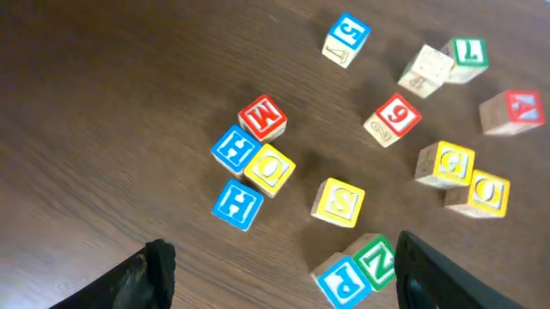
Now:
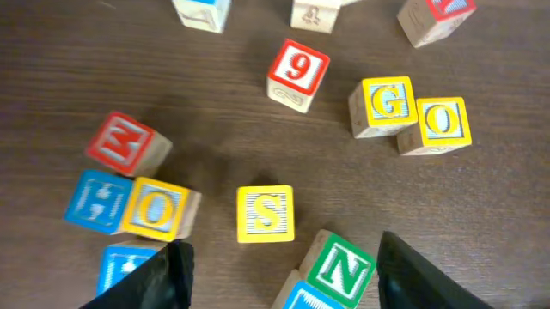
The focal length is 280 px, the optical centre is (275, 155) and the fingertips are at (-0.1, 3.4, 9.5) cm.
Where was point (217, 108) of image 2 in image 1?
[324, 118]
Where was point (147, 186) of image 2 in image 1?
[269, 151]
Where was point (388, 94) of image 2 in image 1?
[455, 158]
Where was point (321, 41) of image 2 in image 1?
[416, 102]
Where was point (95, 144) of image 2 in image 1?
[246, 110]
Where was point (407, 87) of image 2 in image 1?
[471, 158]
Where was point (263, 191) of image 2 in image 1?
[344, 187]
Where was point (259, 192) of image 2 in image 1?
[341, 186]
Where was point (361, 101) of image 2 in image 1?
[432, 155]
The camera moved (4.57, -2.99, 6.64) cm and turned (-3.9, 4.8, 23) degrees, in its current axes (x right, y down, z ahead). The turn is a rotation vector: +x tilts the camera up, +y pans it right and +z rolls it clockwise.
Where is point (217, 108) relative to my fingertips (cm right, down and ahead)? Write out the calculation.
In image 1: (324, 118)
Lens distortion: small
Corrected for the turn = (324, 118) rotated by (3.9, -4.8, -23) degrees = (279, 88)
Shift in x = 279 - 217 = 62 px
Pixels from centre = 279 - 275 = 4 px
Depth = (focal length * move right - pixels from centre * move ahead) / shift = (280 * 4.57 - 4 * 6.64) / 62 = (1279.6 - 26.56) / 62 = 1253.04 / 62 = 20.2 cm
Right of the camera = (x - centre x) * depth / focal length = (217 - 275) * 20.2 / 280 = -4.2 cm
Down from the camera = (y - centre y) * depth / focal length = (108 - 155) * 20.2 / 280 = -3.4 cm
Offset = (right, down, depth) - fingertips = (-4.2, -3.4, 20.2) - (-0.1, 3.4, 9.5) = (-4.1, -6.8, 10.7) cm
Would closing now pinch that exact spot? no
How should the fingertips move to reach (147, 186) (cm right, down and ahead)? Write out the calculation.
In image 1: (269, 151)
Lens distortion: small
Corrected for the turn = (269, 151) rotated by (3.9, -4.8, -23) degrees = (241, 140)
Shift in x = 241 - 147 = 94 px
Pixels from centre = 241 - 275 = -34 px
Depth = (focal length * move right - pixels from centre * move ahead) / shift = (280 * 4.57 - (-34) * 6.64) / 94 = (1279.6 - (-225.76)) / 94 = 1505.36 / 94 = 16.0 cm
Right of the camera = (x - centre x) * depth / focal length = (147 - 275) * 16.0 / 280 = -7.3 cm
Down from the camera = (y - centre y) * depth / focal length = (186 - 155) * 16.0 / 280 = 1.8 cm
Offset = (right, down, depth) - fingertips = (-7.3, 1.8, 16.0) - (-0.1, 3.4, 9.5) = (-7.2, -1.6, 6.5) cm
Would closing now pinch that exact spot? no
